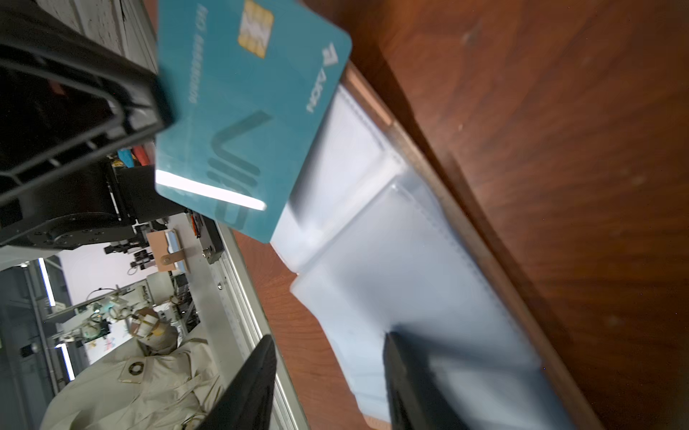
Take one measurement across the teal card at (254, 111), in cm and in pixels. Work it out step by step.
True span ~ 5.7 cm
Opposite edges: (159, 70), (314, 137)
Span in the image = sqrt((314 - 159)**2 + (137 - 70)**2) = 169 px
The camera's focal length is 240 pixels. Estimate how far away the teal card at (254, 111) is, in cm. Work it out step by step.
Distance = focal length * true span / span in the image = 240 * 5.7 / 169 = 8.1 cm
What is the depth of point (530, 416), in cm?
6.6
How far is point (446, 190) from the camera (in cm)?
6.8
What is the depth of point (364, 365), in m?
0.12
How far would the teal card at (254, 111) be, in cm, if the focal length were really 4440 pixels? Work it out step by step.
Distance = focal length * true span / span in the image = 4440 * 5.7 / 169 = 149.8 cm
